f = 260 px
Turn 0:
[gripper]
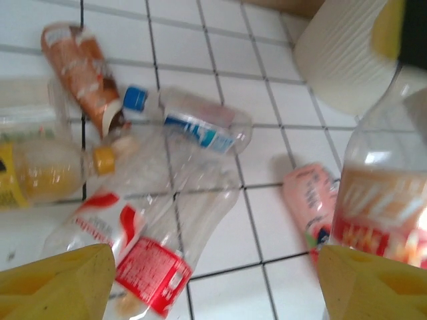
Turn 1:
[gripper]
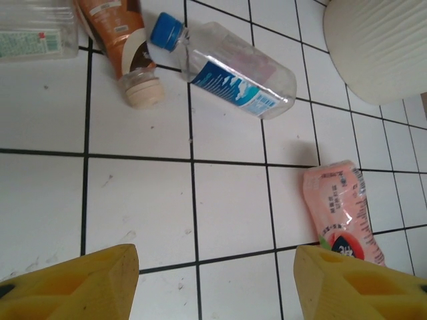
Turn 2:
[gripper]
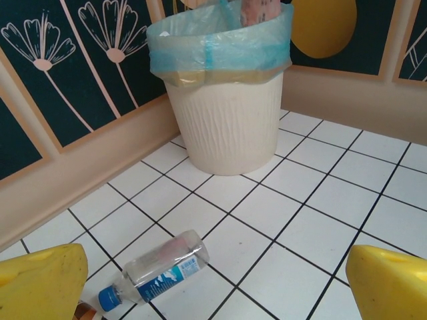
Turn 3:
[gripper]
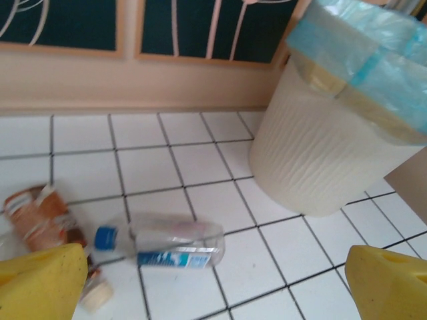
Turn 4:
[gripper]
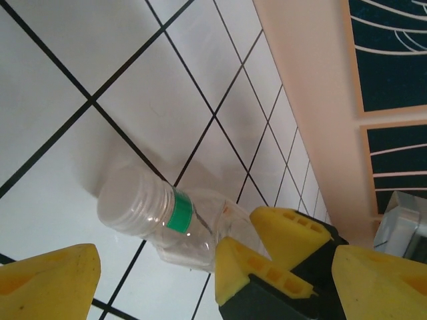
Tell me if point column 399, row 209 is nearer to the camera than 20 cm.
Yep
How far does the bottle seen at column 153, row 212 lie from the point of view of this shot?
15.9 cm
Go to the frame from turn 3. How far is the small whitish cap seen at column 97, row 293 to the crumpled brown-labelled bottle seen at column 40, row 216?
11.0 cm
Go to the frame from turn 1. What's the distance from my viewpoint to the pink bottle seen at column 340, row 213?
29.6 cm
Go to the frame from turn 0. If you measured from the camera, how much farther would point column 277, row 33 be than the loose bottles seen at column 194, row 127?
23.6 cm
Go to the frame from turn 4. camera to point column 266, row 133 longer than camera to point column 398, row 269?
Yep
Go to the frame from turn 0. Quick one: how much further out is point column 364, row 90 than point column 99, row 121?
16.2 cm
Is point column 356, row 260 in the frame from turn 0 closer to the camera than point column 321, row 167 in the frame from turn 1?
Yep
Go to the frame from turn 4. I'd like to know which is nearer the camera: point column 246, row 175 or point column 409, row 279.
Point column 409, row 279
